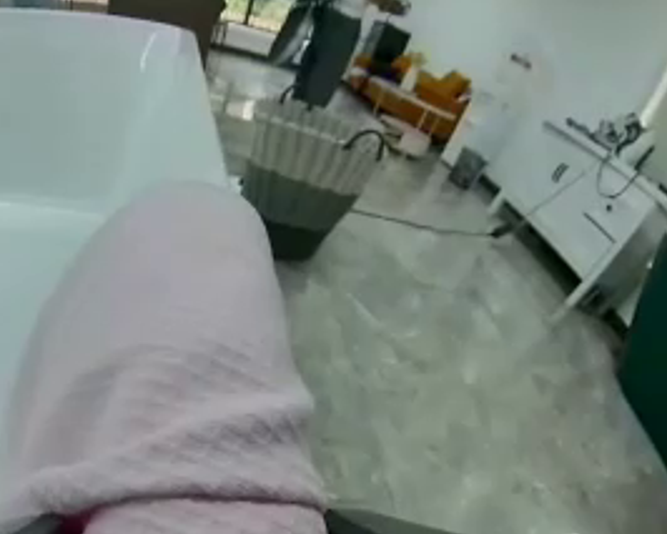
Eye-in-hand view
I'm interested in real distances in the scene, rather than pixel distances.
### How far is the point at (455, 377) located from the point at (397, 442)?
1.3 feet

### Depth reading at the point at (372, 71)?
15.8 feet

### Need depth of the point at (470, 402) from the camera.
3.7 feet

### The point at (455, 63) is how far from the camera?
14.0 feet

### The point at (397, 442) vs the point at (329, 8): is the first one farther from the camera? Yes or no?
no

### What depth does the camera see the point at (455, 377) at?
3.9 feet

